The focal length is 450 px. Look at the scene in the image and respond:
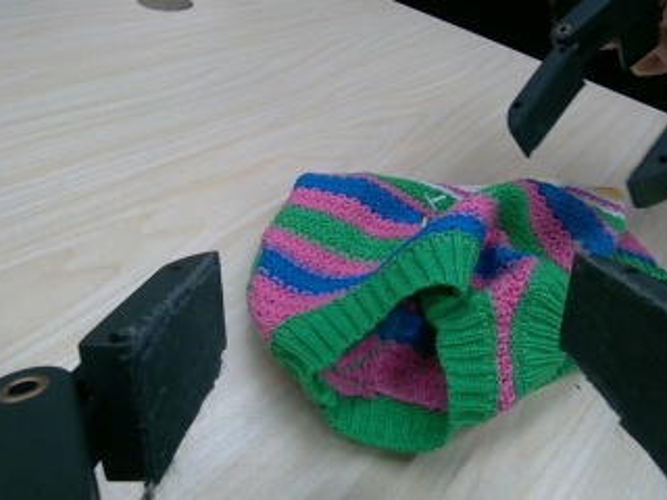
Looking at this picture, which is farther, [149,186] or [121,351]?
[149,186]

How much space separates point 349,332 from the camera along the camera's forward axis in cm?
15.0

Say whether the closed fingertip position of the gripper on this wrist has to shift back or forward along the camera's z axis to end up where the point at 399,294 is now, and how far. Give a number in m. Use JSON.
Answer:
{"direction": "forward", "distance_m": 0.036}

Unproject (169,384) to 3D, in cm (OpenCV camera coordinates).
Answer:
(-2.7, 2.2, 7.6)

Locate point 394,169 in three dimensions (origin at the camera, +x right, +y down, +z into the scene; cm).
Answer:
(3.8, -5.0, 27.8)

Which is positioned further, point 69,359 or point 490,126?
point 490,126

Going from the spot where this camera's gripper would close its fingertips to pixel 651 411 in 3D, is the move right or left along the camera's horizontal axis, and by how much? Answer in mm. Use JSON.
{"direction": "right", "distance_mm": 37}

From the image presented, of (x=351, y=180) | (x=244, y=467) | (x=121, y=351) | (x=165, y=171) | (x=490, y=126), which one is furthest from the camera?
(x=490, y=126)

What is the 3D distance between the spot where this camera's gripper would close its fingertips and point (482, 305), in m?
0.057

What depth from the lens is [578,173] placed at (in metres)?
0.304

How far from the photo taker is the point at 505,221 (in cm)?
18.3

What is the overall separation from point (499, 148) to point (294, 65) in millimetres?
175

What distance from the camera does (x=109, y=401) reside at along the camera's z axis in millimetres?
68

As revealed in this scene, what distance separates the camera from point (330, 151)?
28.4 cm

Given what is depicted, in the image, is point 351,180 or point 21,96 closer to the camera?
point 351,180

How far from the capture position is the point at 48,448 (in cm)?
5.3

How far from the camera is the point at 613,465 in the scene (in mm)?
161

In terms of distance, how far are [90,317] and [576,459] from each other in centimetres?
19.1

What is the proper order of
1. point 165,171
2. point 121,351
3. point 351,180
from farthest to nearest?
point 165,171 → point 351,180 → point 121,351

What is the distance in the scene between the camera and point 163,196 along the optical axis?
0.768 feet

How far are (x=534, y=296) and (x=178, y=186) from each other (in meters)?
0.182

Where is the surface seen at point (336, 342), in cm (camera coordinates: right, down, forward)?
(0.1, 3.0, 14.9)

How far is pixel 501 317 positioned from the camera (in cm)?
15.5

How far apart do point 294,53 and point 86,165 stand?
0.689ft

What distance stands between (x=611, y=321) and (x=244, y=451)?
11.9 centimetres

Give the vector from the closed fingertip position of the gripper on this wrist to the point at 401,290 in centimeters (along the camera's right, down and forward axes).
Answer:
(0.8, 0.6, 3.6)

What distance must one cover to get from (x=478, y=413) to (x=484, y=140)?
227mm
